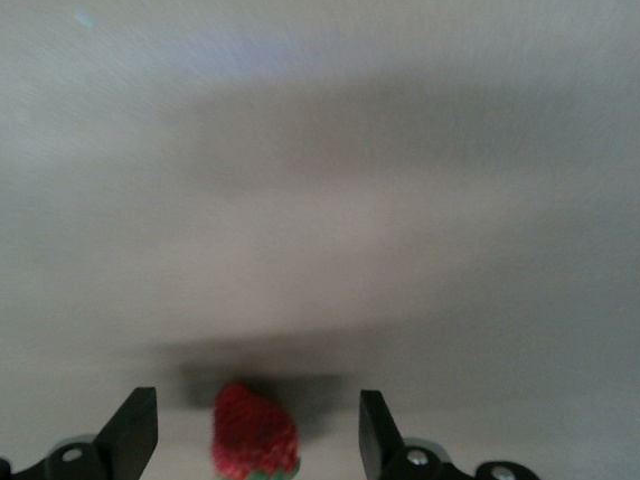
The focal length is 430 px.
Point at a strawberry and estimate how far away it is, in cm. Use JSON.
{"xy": [255, 446], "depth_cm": 14.1}
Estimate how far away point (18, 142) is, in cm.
13.7
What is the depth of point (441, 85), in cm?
12.8
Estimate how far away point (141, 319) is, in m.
0.156
